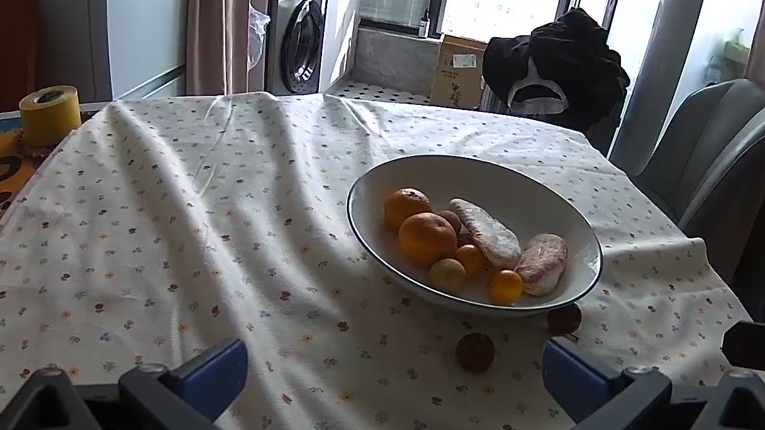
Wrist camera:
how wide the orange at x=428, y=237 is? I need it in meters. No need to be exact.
The real width of the orange at x=428, y=237 is roughly 0.04 m.
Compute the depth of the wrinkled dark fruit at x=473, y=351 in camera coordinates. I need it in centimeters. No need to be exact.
From the lens, the wrinkled dark fruit at x=473, y=351 is about 29 cm away.
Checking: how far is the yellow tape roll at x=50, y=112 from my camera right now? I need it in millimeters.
The distance between the lens and the yellow tape roll at x=50, y=112 is 423 mm.
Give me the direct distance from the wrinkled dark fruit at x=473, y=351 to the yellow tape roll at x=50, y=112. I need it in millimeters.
Measured in 3D, the distance from the wrinkled dark fruit at x=473, y=351 to the yellow tape roll at x=50, y=112 is 516 mm.
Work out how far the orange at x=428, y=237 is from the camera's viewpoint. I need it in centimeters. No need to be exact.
The orange at x=428, y=237 has a depth from the camera of 34 cm.
